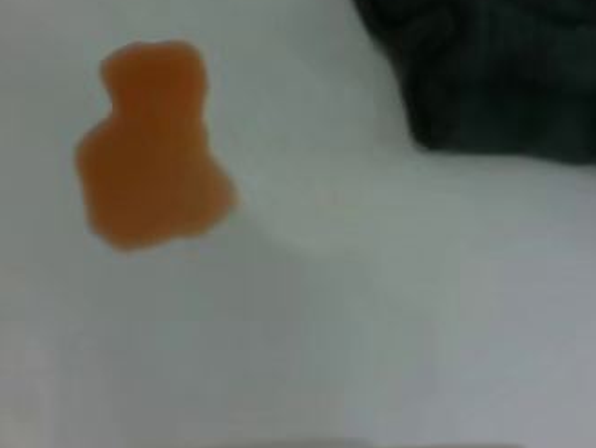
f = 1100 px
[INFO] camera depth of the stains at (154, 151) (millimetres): 291
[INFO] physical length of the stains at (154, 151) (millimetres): 55
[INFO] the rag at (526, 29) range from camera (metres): 0.323
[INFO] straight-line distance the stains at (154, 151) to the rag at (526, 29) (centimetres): 11.7
